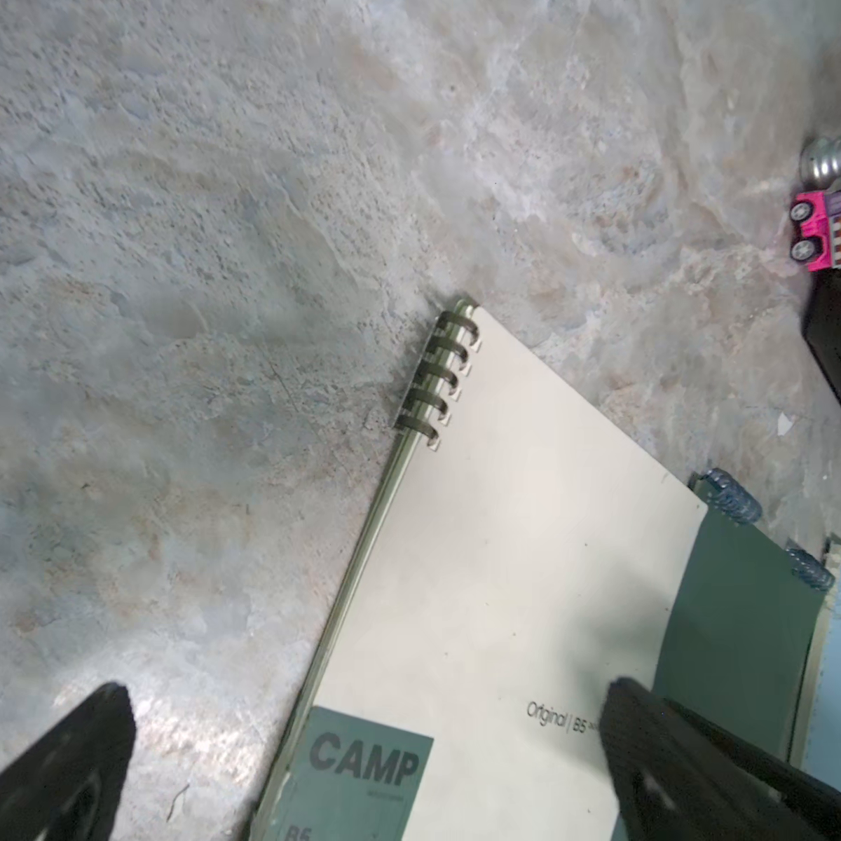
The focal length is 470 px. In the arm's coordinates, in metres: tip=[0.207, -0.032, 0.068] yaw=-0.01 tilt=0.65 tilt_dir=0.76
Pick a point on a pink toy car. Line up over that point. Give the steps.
Pink toy car: pixel (835, 217)
Where the gripper would land: (274, 594)
Error right in the picture ≈ 0.346 m
Error up in the picture ≈ 0.163 m
Picture right, in the arm's axes = (cos(yaw), sin(yaw)) = (cos(-0.01), sin(-0.01)) = (1.000, -0.010)
Picture up, in the arm's axes = (-sin(yaw), cos(yaw)) = (0.010, 1.000)
Move = error right * picture right + error up * picture up = 0.346 * (1.000, -0.010) + 0.163 * (0.010, 1.000) = (0.348, 0.160) m
Target = tip + move = (0.207, -0.032) + (0.348, 0.160) = (0.555, 0.128) m
Length of the move = sqrt(0.348^2 + 0.160^2) = 0.383 m
Lined up before moving (within 0.02 m)? 0.383 >= 0.02, so no
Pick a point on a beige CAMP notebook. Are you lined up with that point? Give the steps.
Beige CAMP notebook: pixel (526, 544)
Where the gripper would land: (274, 594)
Error right in the picture ≈ 0.111 m
Error up in the picture ≈ 0.001 m
Picture right, in the arm's axes = (cos(yaw), sin(yaw)) = (cos(-0.01), sin(-0.01)) = (1.000, -0.010)
Picture up, in the arm's axes = (-sin(yaw), cos(yaw)) = (0.010, 1.000)
Move = error right * picture right + error up * picture up = 0.111 * (1.000, -0.010) + 0.001 * (0.010, 1.000) = (0.111, 0.000) m
Target = tip + move = (0.207, -0.032) + (0.111, 0.000) = (0.318, -0.032) m
Length of the move = sqrt(0.111^2 + 0.000^2) = 0.111 m
Lined up (within 0.02 m)? 0.111 >= 0.02, so no
